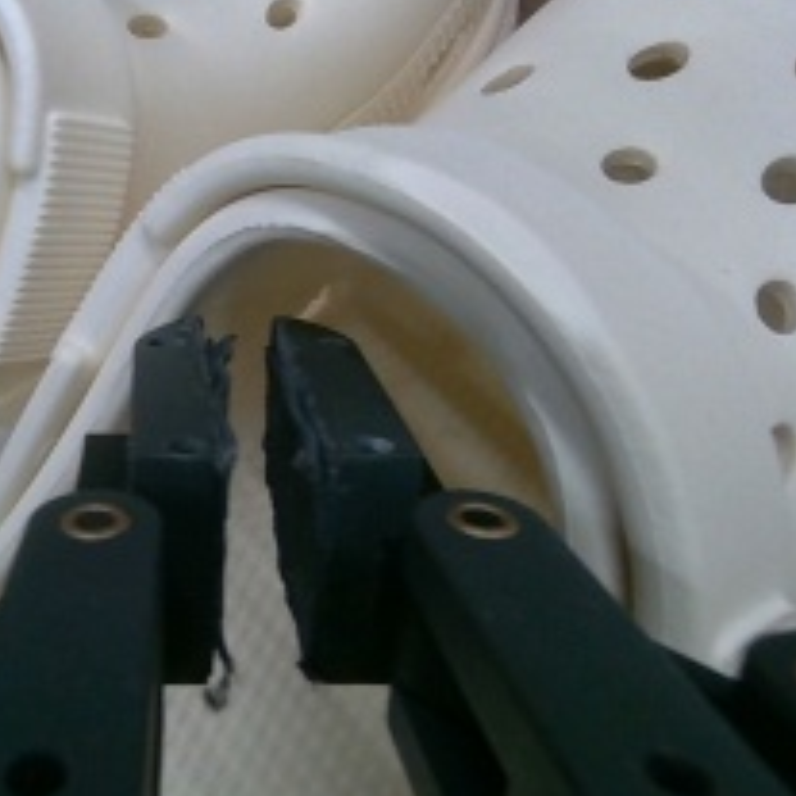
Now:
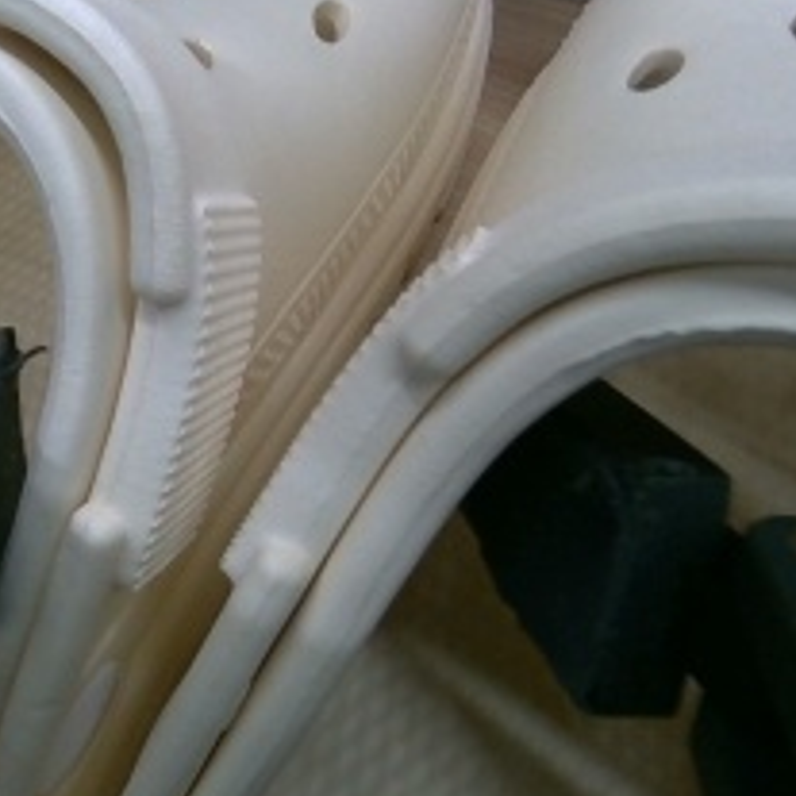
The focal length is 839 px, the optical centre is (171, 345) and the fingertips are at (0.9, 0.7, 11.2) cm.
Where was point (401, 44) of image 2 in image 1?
[346, 35]
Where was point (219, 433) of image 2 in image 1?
[86, 277]
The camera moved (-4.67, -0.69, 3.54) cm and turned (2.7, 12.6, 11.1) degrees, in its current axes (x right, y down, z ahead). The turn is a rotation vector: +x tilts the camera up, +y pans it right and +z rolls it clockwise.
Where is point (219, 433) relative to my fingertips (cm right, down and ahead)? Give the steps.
In image 1: (86, 277)
Lens distortion: small
With the camera's turn undone = (86, 277) rotated by (-2.7, -12.6, -11.1) degrees = (-115, 351)
Shift in x = -115 - 219 = -334 px
Pixels from centre = -115 - 171 = -286 px
Depth = (focal length * move right - pixels from centre * move ahead) / shift = (839 * (-4.67) - (-286) * 3.54) / (-334) = (-3918.13 - (-1012.44)) / (-334) = -2905.69 / (-334) = 8.7 cm
Right of the camera = (x - centre x) * depth / focal length = (219 - 171) * 8.7 / 839 = 0.5 cm
Down from the camera = (y - centre y) * depth / focal length = (433 - 345) * 8.7 / 839 = 0.9 cm
From the fingertips = (right, down, depth) - fingertips = (0.5, 0.9, 8.7) - (0.9, 0.7, 11.2) = (-0.4, 0.2, -2.5) cm
Would the fingertips close on that exact spot? yes
